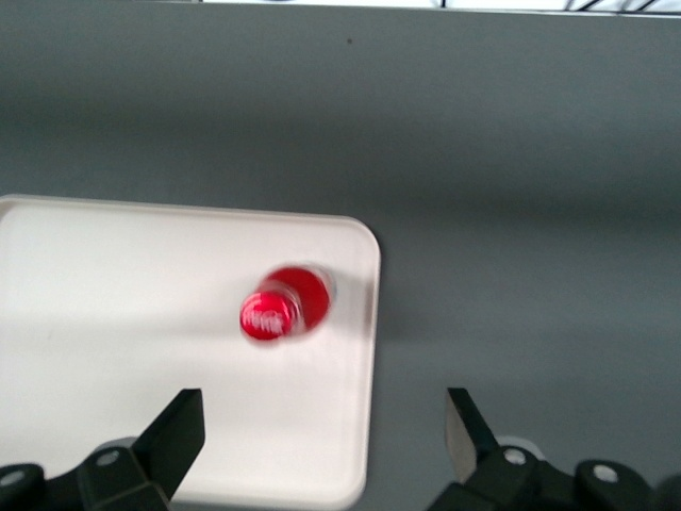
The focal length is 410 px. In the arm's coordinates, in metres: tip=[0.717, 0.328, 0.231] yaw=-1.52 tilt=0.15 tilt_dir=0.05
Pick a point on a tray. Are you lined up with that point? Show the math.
Tray: at (128, 319)
Going straight down, the gripper lands at: (337, 317)
Error right in the picture ≈ -0.202 m
Error up in the picture ≈ 0.001 m
Picture right, in the arm's axes = (cos(yaw), sin(yaw)) = (cos(-1.52), sin(-1.52)) = (0.051, -0.999)
Picture up, in the arm's axes = (-sin(yaw), cos(yaw)) = (0.999, 0.051)
Move = error right × picture right + error up × picture up = -0.202 × (0.051, -0.999) + 0.001 × (0.999, 0.051) = (-0.009, 0.202) m
Goal = tip + move = (0.717, 0.328) + (-0.009, 0.202) = (0.708, 0.530) m
Distance to move = √((-0.009)² + 0.202²) = 0.202 m
Lined up (within 0.02 m)? 0.202 ≥ 0.02, so no
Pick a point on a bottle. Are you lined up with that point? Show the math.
Bottle: at (283, 303)
Going straight down, the gripper lands at: (337, 317)
Error right in the picture ≈ -0.030 m
Error up in the picture ≈ 0.027 m
Picture right, in the arm's axes = (cos(yaw), sin(yaw)) = (cos(-1.52), sin(-1.52)) = (0.051, -0.999)
Picture up, in the arm's axes = (-sin(yaw), cos(yaw)) = (0.999, 0.051)
Move = error right × picture right + error up × picture up = -0.030 × (0.051, -0.999) + 0.027 × (0.999, 0.051) = (0.025, 0.031) m
Goal = tip + move = (0.717, 0.328) + (0.025, 0.031) = (0.742, 0.359) m
Distance to move = √(0.025² + 0.031²) = 0.040 m
Lined up (within 0.02 m)? 0.040 ≥ 0.02, so no
